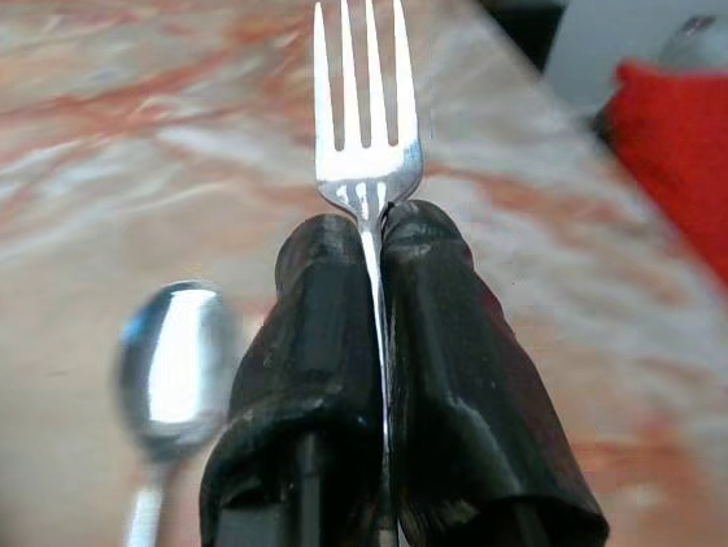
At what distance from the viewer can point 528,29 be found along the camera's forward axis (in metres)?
0.858

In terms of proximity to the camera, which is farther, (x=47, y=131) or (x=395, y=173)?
(x=47, y=131)

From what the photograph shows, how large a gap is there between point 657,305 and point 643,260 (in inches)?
1.13

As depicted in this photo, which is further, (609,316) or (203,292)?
(609,316)

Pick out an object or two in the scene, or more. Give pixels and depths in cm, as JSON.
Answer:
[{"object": "fork", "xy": [370, 168], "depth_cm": 11.2}]

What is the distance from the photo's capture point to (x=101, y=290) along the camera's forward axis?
0.654 ft

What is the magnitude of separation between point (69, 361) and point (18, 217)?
0.313 feet

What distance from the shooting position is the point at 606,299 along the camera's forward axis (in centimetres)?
22.2

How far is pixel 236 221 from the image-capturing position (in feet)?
0.770

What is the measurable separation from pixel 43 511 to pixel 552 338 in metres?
0.177

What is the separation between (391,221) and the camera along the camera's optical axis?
98mm

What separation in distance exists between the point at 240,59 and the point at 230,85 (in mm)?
42

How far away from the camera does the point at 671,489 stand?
0.163 metres

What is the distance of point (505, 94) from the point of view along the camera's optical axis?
0.344 metres

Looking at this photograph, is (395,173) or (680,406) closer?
(395,173)

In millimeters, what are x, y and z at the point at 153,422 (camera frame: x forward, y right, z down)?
(152, -62, 44)

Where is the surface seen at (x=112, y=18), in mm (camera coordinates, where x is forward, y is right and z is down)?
(417, -203, -205)

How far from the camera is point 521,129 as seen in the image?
12.35 inches
